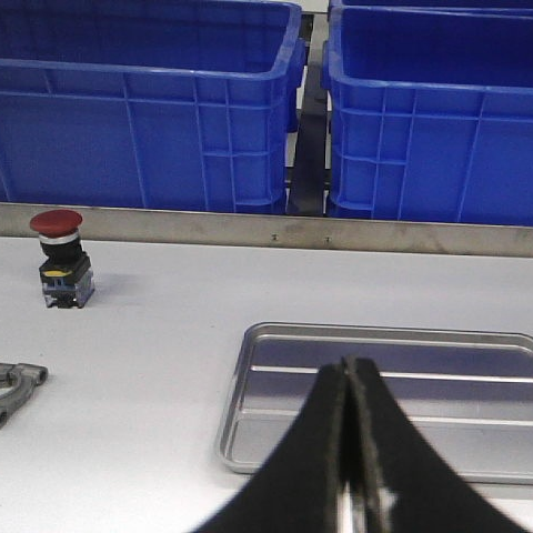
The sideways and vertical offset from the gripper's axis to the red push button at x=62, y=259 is 23 centimetres left and 9 centimetres down.
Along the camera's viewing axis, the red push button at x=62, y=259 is 45 centimetres out.
